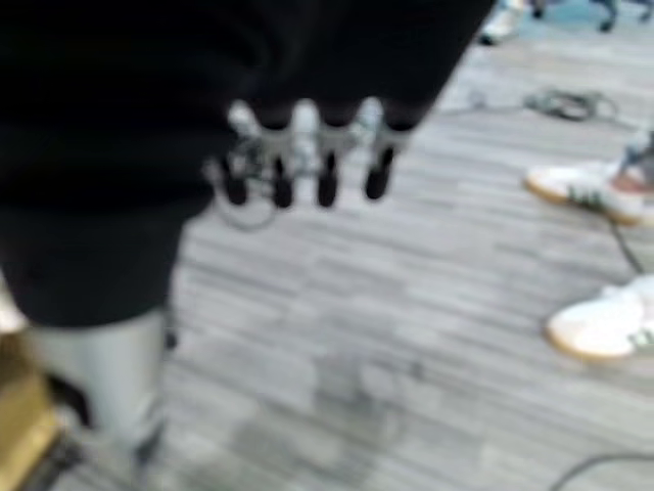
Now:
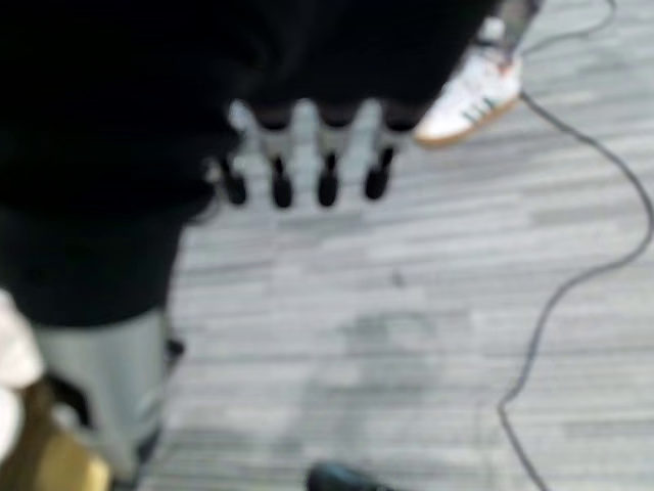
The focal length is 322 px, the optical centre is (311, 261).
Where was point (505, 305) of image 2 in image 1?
[524, 452]
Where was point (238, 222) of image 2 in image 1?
[280, 242]
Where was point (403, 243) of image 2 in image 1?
[435, 334]
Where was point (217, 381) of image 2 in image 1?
[192, 393]
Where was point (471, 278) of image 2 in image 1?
[497, 405]
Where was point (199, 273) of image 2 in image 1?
[223, 276]
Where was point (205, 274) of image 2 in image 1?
[228, 279]
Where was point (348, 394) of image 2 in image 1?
[317, 474]
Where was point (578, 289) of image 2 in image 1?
[611, 470]
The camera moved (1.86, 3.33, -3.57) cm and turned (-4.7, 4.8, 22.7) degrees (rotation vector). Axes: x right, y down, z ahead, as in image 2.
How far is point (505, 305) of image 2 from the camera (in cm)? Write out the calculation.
In image 1: (524, 452)
Lens distortion: small
With the camera's turn undone = (524, 452) rotated by (4.7, -4.8, -22.7) degrees = (528, 327)
Disparity in x = 528 − 505 = 23 px
Pixels from centre = 528 − 311 = 217 px
Depth = (focal length × move right − pixels from centre × move ahead) / disparity = (322 × 1.86 − 217 × (-3.57)) / 23 = (598.92 − (-774.69)) / 23 = 1373.61 / 23 = 59.7 cm
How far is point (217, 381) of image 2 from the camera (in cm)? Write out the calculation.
In image 1: (192, 393)
Lens distortion: small
With the camera's turn undone = (192, 393) rotated by (4.7, -4.8, -22.7) degrees = (221, 407)
Disparity in y = 407 − 381 = 26 px
Pixels from centre = 407 − 261 = 146 px
Depth = (focal length × move down − pixels from centre × move ahead) / disparity = (322 × 3.33 − 146 × (-3.57)) / 26 = (1072.26 − (-521.22)) / 26 = 1593.48 / 26 = 61.3 cm
